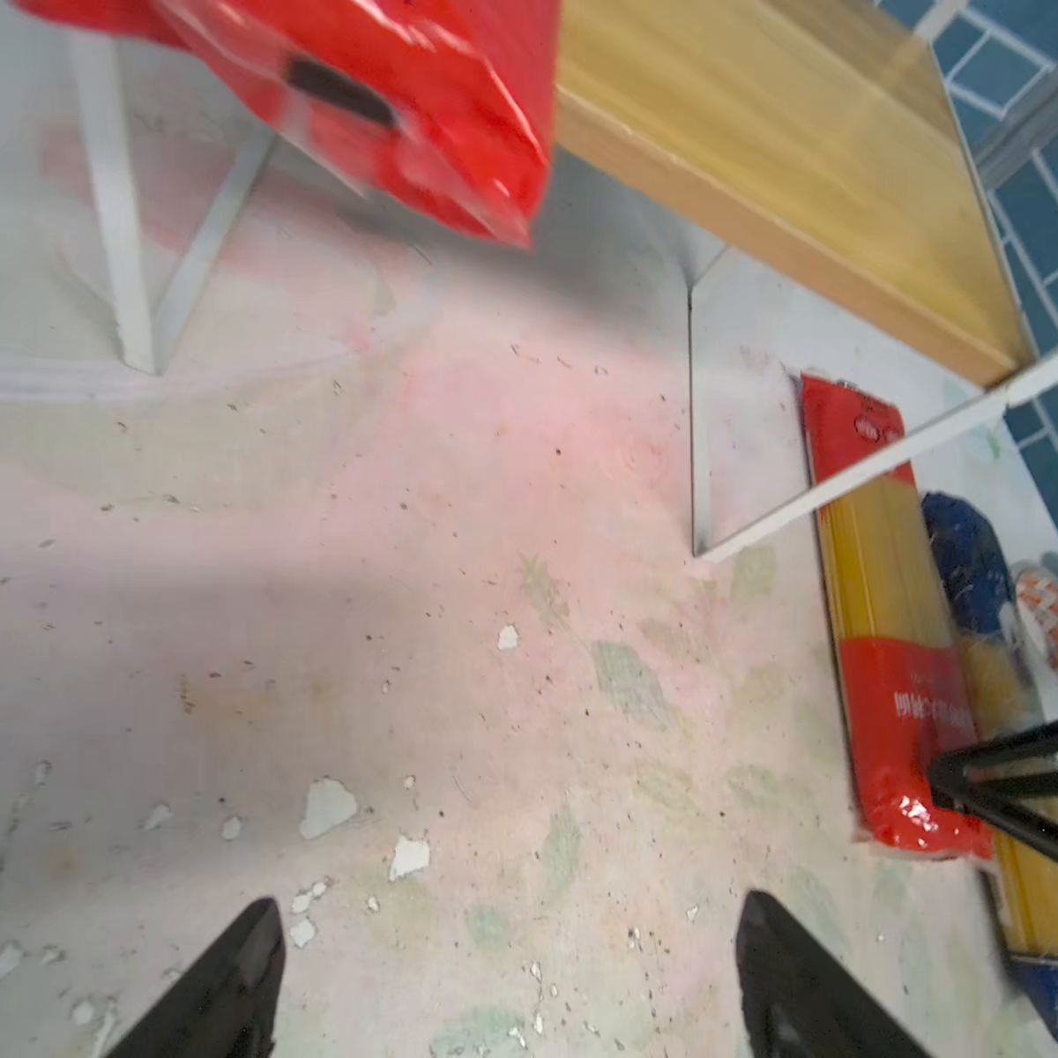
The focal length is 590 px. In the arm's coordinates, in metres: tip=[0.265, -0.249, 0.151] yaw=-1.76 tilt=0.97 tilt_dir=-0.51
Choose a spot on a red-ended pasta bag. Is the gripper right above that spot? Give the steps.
Red-ended pasta bag: at (408, 90)
Where the gripper would land: (343, 879)
Gap right in the picture ≈ -0.037 m, after correcting for the viewing angle (in raw pixels, the point is right of the landing spot)
Gap up in the picture ≈ 0.107 m
Picture right, in the arm's axes = (cos(yaw), sin(yaw)) = (cos(-1.76), sin(-1.76)) = (-0.188, -0.982)
Picture up, in the arm's axes = (-sin(yaw), cos(yaw)) = (0.982, -0.188)
Move = gap right × picture right + gap up × picture up = -0.037 × (-0.188, -0.982) + 0.107 × (0.982, -0.188) = (0.112, 0.016) m
Goal = tip + move = (0.265, -0.249) + (0.112, 0.016) = (0.377, -0.233) m
Length of the move = √(0.112² + 0.016²) = 0.113 m
Lined up (within 0.02 m)? 0.113 ≥ 0.02, so no
